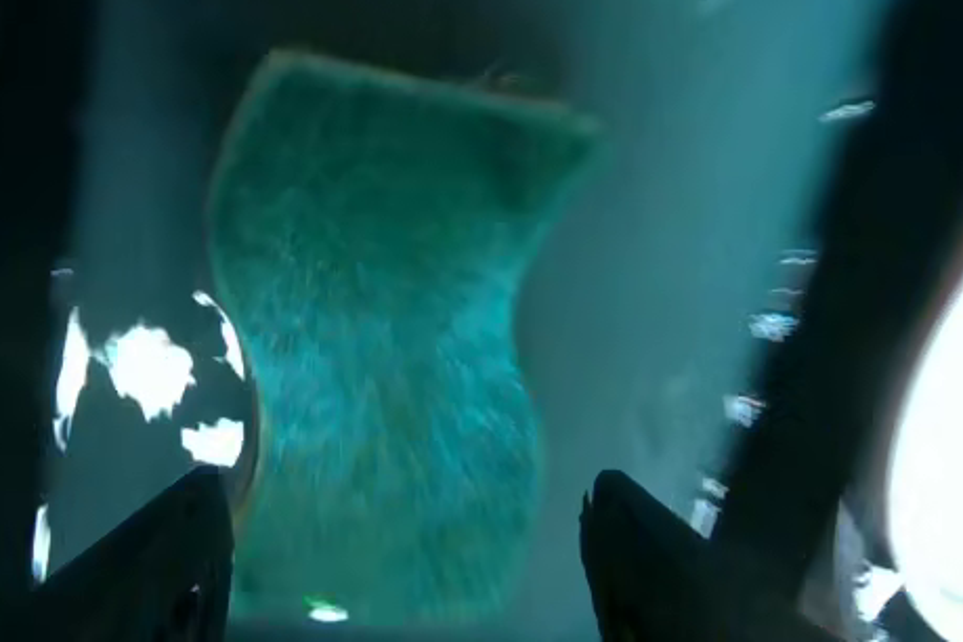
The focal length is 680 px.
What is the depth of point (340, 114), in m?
0.123
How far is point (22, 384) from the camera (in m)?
0.150
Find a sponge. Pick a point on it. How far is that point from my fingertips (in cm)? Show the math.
Where the fingertips would meet: pixel (401, 506), depth ≈ 9.5 cm
Sponge: pixel (384, 349), depth ≈ 13.6 cm
Forward = object depth − fingertip depth = 13.6 − 9.5 = 4.1 cm
Right of the fingertips ≈ -0.4 cm
Down from the fingertips ≈ -1.7 cm
Total distance = √(forward² + right² + down²) = √(4.1² + (-0.4)² + (-1.7)²) = 4.5 cm
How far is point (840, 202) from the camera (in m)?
0.170
